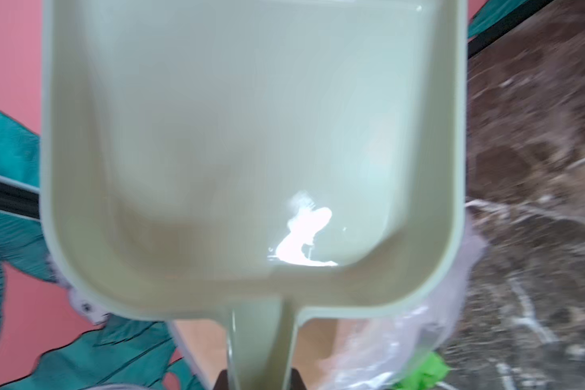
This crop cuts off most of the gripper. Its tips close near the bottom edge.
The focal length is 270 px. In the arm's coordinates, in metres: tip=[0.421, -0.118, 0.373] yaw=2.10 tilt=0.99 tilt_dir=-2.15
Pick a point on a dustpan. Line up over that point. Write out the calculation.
Dustpan: at (249, 142)
Spot straight below the gripper: (403, 354)
Gap right in the picture ~ 0.014 m (as if seen from straight overhead; perspective puts the point's pixel left of the landing spot)
Gap up in the picture ~ 0.075 m
Picture right, in the arm's axes = (cos(yaw), sin(yaw)) = (cos(2.10), sin(2.10)) = (-0.505, 0.863)
Picture up, in the arm's axes = (-sin(yaw), cos(yaw)) = (-0.863, -0.505)
Move = gap right * picture right + gap up * picture up = 0.014 * (-0.505, 0.863) + 0.075 * (-0.863, -0.505) = (-0.072, -0.026) m
Goal = tip + move = (0.421, -0.118) + (-0.072, -0.026) = (0.349, -0.144) m
Distance to move = sqrt((-0.072)**2 + (-0.026)**2) = 0.077 m
Lined up already (within 0.02 m)? 0.077 >= 0.02, so no
